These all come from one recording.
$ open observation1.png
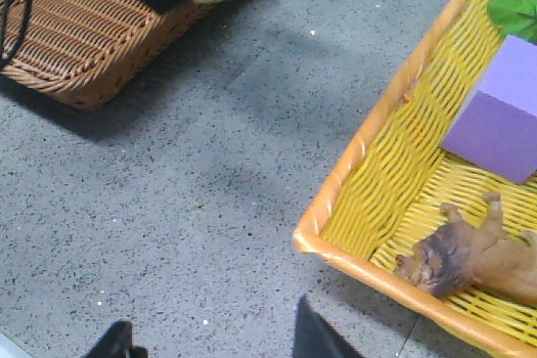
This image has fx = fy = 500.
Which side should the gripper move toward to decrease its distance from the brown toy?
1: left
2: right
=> 2
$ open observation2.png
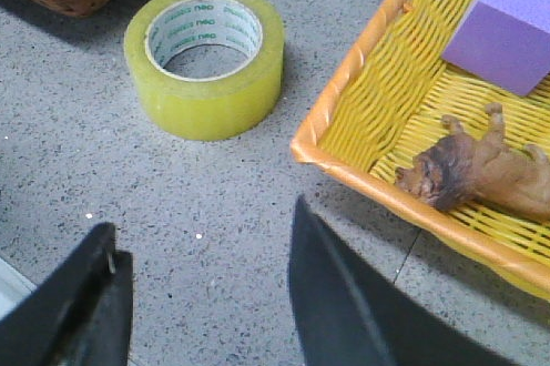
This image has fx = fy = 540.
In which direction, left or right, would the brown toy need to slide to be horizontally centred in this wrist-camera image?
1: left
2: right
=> 1
